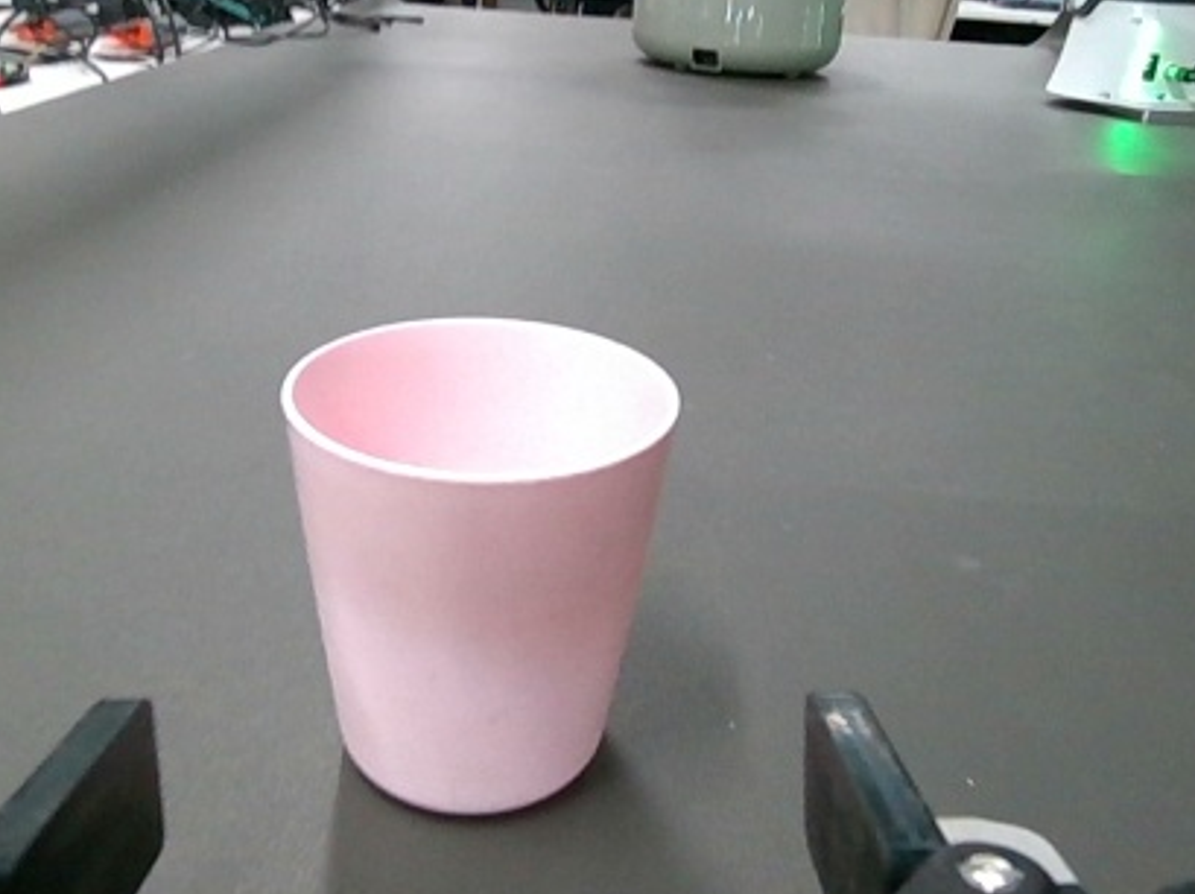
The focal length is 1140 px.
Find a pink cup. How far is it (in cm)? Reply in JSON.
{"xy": [521, 623], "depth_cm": 20.2}
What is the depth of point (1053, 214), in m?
0.74
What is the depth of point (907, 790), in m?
0.12
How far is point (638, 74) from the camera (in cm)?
125.6
